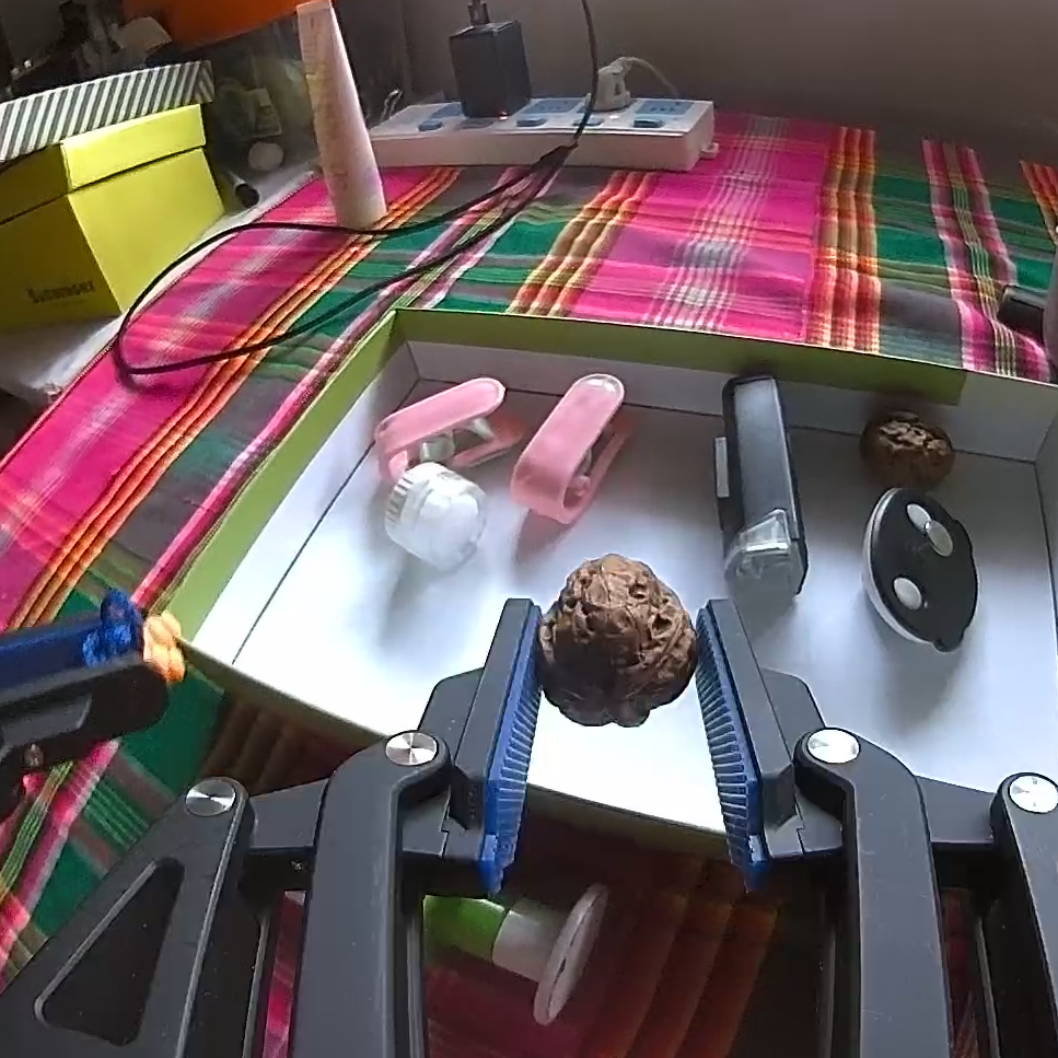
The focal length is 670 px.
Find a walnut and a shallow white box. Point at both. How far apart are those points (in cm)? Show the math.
Walnut: at (614, 642), depth ≈ 10.5 cm
Shallow white box: at (322, 617), depth ≈ 18.9 cm
Offset in the image plane ≈ 9.1 cm
Depth offset = 18.9 − 10.5 = 8.4 cm
Distance = √(offset in the image plane² + depth offset²) = √(9.1² + 8.4²) = 12.4 cm
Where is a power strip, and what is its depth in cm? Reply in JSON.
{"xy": [657, 134], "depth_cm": 37.8}
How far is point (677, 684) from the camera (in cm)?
10.7
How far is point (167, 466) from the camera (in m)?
0.25
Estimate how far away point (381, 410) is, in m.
0.24
